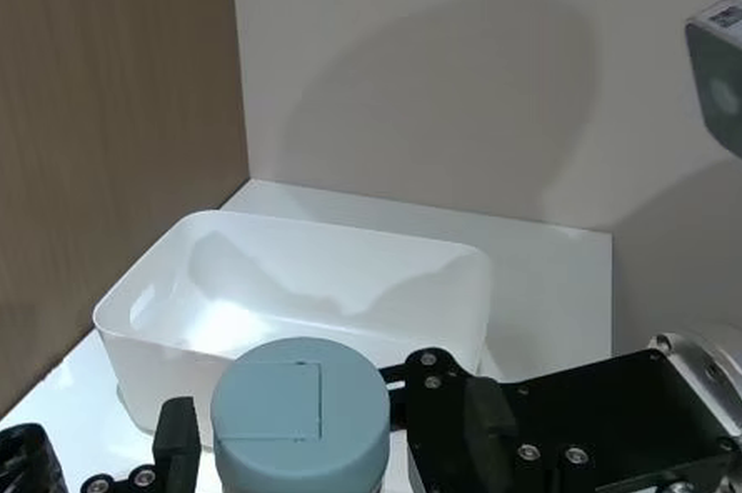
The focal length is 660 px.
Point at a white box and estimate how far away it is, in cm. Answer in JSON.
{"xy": [232, 282], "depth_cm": 68.7}
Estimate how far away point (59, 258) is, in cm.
62.6
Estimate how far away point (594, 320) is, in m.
0.673
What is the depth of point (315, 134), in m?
0.904
